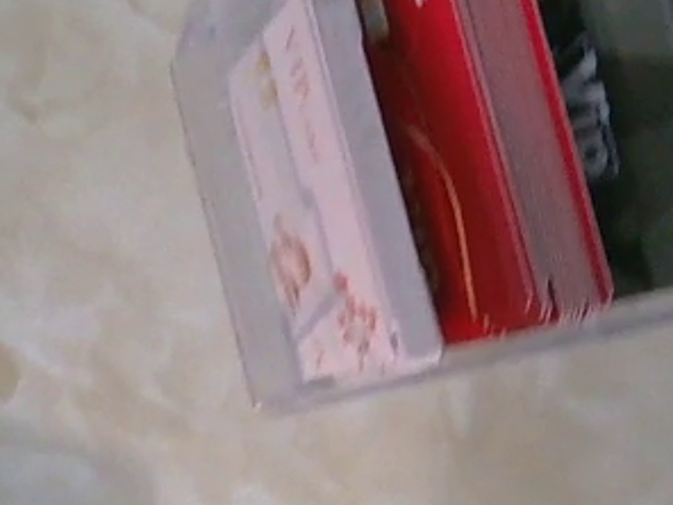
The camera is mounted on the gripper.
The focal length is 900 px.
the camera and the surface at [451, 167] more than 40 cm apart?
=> no
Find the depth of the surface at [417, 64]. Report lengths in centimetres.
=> about 20 cm
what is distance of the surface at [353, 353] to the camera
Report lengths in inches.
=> about 8 in
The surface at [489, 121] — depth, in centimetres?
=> about 19 cm
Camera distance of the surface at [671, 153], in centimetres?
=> about 18 cm
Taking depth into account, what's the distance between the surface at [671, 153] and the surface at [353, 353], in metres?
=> about 0.08 m
